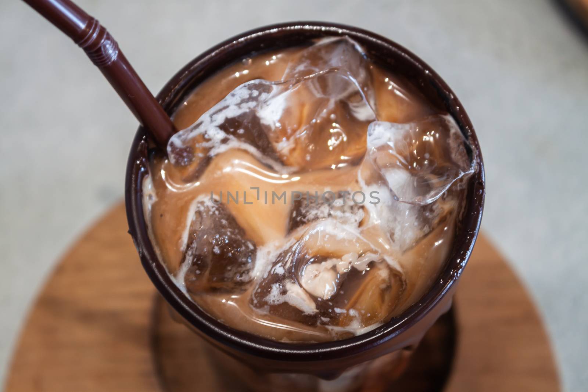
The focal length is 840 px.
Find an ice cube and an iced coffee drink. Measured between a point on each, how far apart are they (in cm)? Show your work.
Ice cube: pixel (282, 123), depth ≈ 19.5 cm
Iced coffee drink: pixel (307, 194), depth ≈ 18.7 cm
Gap across the image ≈ 1.7 cm
Depth gap = 19.5 - 18.7 = 0.8 cm
Total distance = √(gap across the image² + depth gap²) = √(1.7² + 0.8²) = 1.9 cm
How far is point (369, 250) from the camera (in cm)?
18.0
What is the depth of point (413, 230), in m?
0.180
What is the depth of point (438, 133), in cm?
18.3
